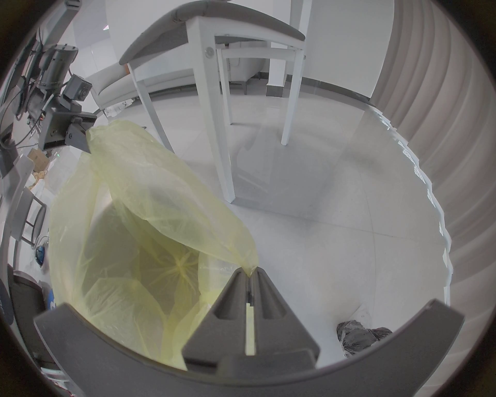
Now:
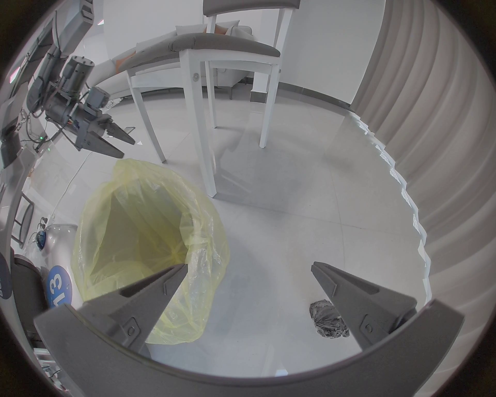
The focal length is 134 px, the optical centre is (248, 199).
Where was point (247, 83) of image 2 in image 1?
[261, 78]
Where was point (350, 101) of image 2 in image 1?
[370, 95]
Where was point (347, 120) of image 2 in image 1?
[367, 115]
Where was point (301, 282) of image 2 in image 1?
[330, 300]
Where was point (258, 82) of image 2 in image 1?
[275, 75]
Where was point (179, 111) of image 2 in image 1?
[191, 108]
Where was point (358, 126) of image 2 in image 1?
[380, 121]
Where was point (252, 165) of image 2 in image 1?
[274, 164]
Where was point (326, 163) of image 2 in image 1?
[353, 162]
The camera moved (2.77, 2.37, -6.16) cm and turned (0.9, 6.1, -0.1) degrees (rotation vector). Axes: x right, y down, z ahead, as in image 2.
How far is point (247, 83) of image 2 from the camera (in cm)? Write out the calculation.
Same point in image 1: (261, 78)
Lens distortion: too large to triangulate
Depth by eye ≈ 142.6 cm
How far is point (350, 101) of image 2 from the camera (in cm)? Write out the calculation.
Same point in image 1: (370, 95)
Lens distortion: too large to triangulate
Depth by eye ≈ 124.8 cm
